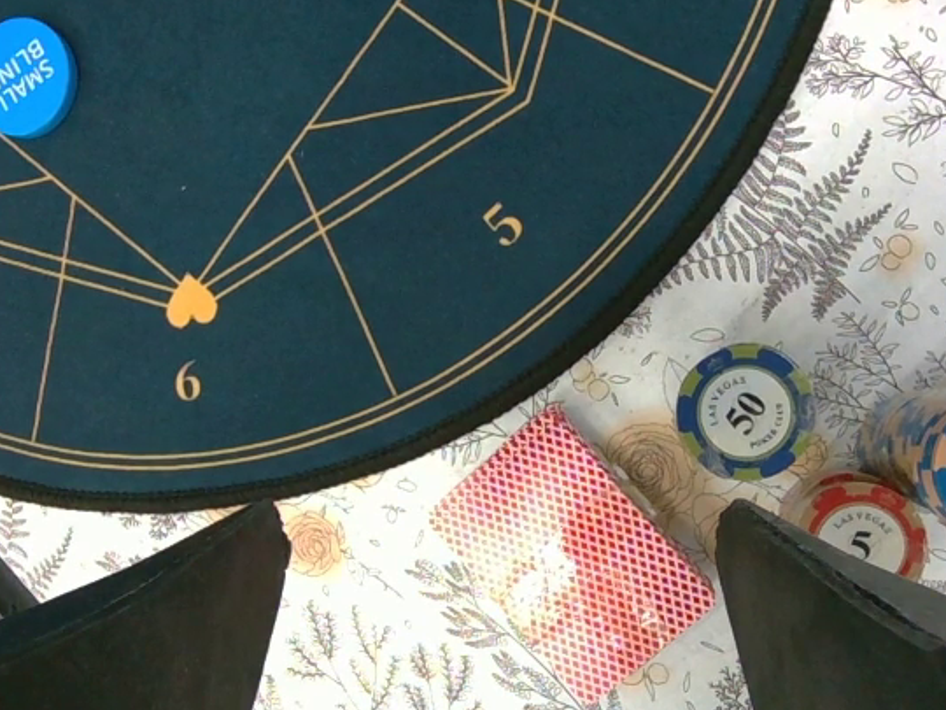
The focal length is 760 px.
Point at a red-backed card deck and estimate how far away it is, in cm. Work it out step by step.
Location: (596, 586)
Edges: (488, 461), (653, 654)
Size in the image = √((653 - 488)² + (654 - 461)²) = 254 px
Actual size ≈ 9.2 cm
Depth = focal length × actual size / size in the image = 760 × 9.2 / 254 = 27.5 cm
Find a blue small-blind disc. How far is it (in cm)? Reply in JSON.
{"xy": [23, 74], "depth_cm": 32.4}
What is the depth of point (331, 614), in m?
0.317
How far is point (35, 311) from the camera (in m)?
0.332
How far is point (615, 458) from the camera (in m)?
0.296
